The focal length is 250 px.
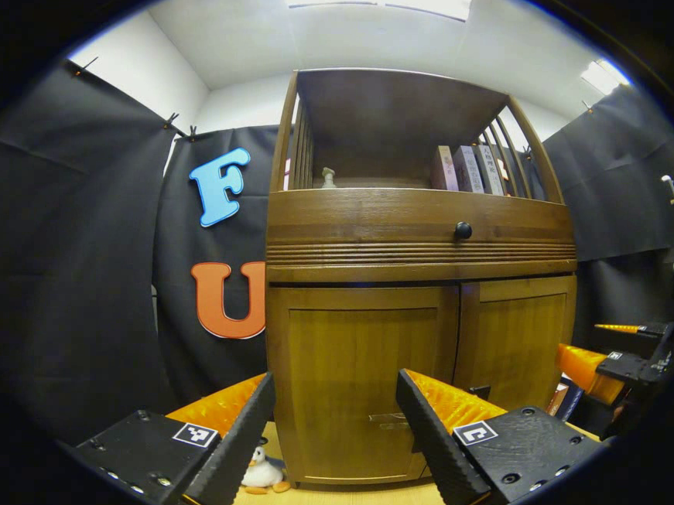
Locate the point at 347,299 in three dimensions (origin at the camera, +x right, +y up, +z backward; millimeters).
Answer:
(12, -65, -293)

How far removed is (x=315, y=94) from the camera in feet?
1.644

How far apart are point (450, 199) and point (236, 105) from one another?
1359 millimetres

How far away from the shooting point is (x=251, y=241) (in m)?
0.781

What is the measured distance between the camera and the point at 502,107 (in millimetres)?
457

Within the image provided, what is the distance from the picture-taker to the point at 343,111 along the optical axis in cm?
56.5

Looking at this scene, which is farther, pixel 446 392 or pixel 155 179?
pixel 155 179

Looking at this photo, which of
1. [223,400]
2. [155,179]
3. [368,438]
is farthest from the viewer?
[155,179]

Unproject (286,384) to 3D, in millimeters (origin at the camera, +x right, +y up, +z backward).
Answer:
(-68, -197, -279)

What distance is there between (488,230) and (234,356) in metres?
0.795

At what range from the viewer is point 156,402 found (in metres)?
0.525

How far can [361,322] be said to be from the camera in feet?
0.944

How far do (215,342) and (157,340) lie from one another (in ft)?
0.717

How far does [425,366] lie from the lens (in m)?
0.276

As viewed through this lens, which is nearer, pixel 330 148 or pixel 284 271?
pixel 284 271

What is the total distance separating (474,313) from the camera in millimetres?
282

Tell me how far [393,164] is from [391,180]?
0.065 m

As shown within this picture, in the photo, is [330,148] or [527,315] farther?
[330,148]

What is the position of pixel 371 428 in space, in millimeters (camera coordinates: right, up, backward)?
(49, -284, -265)

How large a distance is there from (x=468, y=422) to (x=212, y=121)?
1.516m

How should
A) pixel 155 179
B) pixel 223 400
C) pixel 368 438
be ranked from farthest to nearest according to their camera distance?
pixel 155 179 → pixel 368 438 → pixel 223 400

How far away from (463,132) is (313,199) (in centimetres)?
59.7

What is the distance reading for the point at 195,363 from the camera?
68.4 cm
